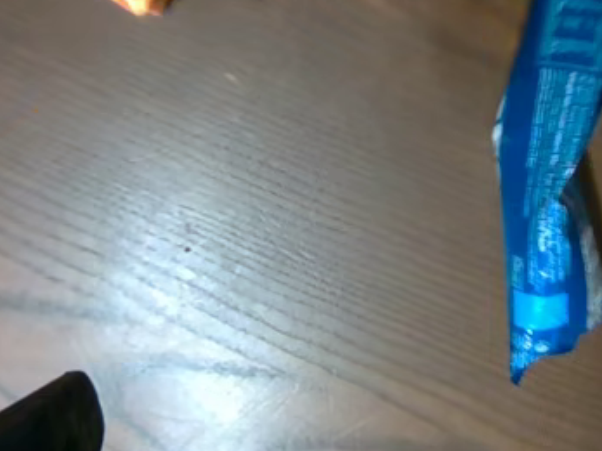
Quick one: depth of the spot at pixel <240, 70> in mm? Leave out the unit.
246
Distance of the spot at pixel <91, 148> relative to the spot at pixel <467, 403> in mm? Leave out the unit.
219
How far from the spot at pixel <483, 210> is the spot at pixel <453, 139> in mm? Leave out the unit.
36
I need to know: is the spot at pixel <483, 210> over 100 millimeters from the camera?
Yes
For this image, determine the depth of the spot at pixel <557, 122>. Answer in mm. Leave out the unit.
194
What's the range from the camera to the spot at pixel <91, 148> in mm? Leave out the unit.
264
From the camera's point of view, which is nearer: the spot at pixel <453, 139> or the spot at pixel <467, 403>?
spot at pixel <453, 139>
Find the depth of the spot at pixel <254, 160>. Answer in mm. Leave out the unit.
258
